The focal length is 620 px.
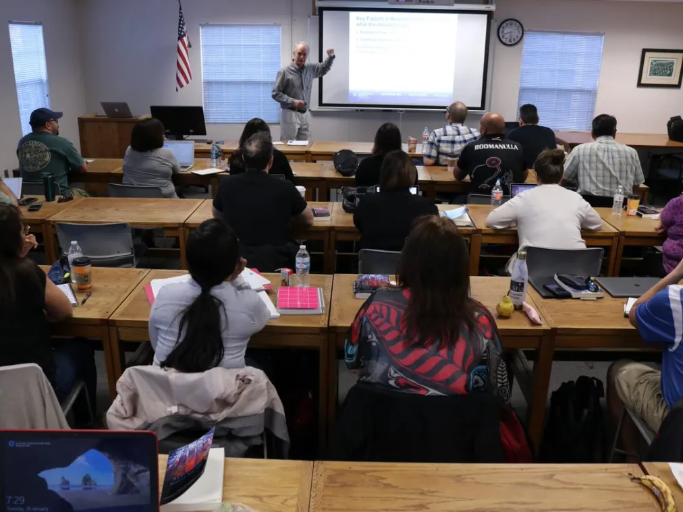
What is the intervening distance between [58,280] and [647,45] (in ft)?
28.3

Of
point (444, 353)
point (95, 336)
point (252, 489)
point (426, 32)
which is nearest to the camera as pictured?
point (252, 489)

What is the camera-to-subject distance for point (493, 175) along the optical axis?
506cm

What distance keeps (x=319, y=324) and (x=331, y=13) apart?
6819 millimetres

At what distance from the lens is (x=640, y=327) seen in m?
2.28

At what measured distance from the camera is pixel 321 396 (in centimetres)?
268

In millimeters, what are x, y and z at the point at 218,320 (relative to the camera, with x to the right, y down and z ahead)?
(-414, 216, 2079)

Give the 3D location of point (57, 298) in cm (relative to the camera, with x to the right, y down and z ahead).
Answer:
(-110, 16, 239)

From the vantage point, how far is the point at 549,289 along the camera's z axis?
2862 millimetres

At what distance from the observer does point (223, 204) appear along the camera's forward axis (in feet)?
11.7

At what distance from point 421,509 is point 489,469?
0.83 feet

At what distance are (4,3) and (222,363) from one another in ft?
21.7

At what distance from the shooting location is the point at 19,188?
4.36m

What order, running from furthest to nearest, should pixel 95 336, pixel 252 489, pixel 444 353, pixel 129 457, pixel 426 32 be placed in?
1. pixel 426 32
2. pixel 95 336
3. pixel 444 353
4. pixel 252 489
5. pixel 129 457

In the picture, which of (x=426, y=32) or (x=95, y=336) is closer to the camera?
(x=95, y=336)

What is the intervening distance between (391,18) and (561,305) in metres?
6.63

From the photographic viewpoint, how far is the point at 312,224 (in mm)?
3965

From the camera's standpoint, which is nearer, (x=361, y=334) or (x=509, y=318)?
(x=361, y=334)

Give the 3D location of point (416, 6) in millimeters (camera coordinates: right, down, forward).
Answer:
(996, -3306, 8179)

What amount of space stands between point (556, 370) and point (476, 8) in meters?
6.17

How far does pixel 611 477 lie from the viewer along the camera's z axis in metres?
1.62

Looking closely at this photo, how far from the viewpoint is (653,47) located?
8.68 m

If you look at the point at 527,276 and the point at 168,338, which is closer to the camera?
the point at 168,338
